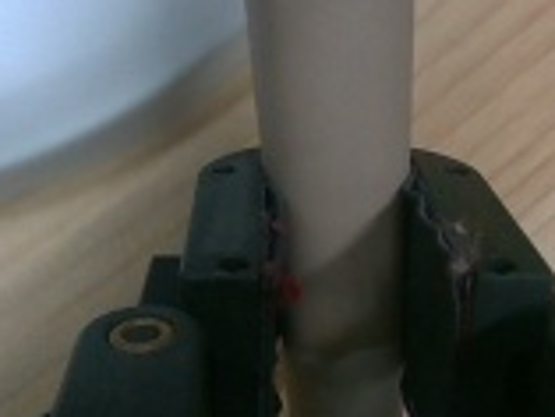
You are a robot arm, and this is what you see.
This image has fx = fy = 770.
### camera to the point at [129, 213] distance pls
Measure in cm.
13.1 cm

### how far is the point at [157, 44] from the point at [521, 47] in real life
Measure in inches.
2.7 in

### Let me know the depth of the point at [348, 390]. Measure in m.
0.092 m

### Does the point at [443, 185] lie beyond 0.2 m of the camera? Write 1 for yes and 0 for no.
0

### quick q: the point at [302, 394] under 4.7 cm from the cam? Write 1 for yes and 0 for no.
0

